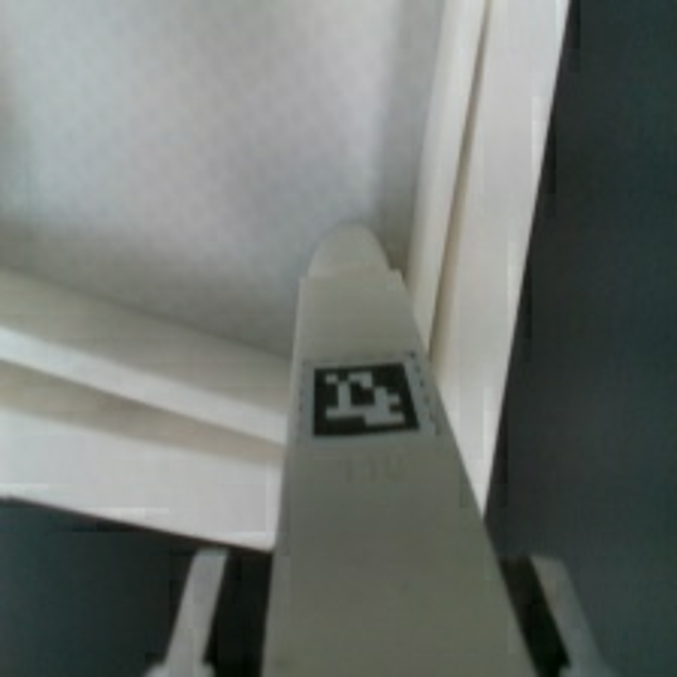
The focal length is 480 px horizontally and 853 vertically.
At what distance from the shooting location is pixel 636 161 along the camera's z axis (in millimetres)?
174

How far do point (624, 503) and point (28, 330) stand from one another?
0.24 m

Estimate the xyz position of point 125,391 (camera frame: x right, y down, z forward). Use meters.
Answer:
(-0.075, 0.011, 0.165)

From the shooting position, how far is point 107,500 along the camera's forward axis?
6.79 inches

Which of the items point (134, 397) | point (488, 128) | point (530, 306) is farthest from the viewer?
point (530, 306)

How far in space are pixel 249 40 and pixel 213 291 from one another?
0.06m

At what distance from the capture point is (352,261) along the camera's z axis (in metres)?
0.14

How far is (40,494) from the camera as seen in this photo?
17.2cm

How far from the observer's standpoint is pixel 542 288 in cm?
18.5

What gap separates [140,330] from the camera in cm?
18.0

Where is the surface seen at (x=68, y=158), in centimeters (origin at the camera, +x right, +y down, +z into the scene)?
(-10.0, -3.6, 17.4)

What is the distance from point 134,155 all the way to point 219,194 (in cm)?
3.1

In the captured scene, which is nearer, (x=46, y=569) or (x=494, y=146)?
(x=494, y=146)

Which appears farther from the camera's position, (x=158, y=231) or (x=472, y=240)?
(x=158, y=231)

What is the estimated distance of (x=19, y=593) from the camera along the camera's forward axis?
221 millimetres

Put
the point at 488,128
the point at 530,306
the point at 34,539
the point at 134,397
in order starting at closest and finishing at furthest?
the point at 488,128 → the point at 134,397 → the point at 530,306 → the point at 34,539

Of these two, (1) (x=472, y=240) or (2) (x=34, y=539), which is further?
(2) (x=34, y=539)

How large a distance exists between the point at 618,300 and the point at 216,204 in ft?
0.51

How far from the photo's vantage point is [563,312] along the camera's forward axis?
187 millimetres

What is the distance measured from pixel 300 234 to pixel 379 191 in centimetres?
3.1

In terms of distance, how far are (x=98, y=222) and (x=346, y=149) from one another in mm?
94

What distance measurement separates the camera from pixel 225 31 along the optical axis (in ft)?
0.54

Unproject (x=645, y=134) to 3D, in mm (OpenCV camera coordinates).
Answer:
(108, -40, 171)
